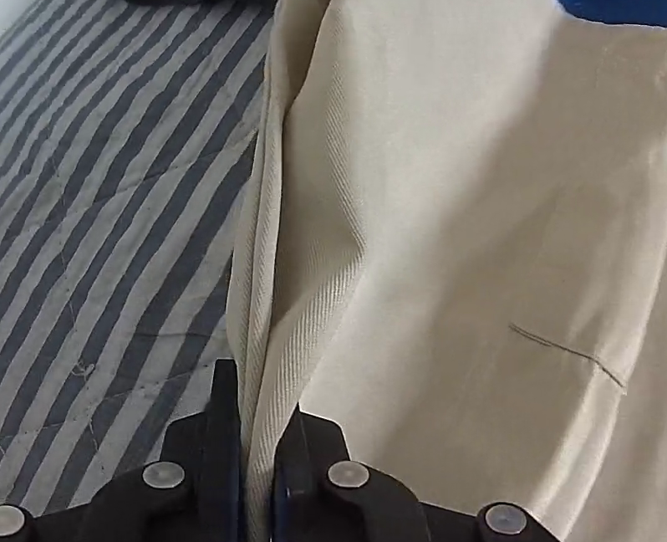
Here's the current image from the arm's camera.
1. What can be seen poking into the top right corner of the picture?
Part of something blue
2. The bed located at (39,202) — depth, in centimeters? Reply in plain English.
Estimated at 24.5 centimeters.
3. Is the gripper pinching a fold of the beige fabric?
Yes, it is.
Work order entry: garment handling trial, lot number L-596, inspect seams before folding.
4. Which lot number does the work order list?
L-596
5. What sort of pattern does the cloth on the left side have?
It has dark and light grey stripes.
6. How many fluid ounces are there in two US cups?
Two US cups hold 16 US fluid ounces.
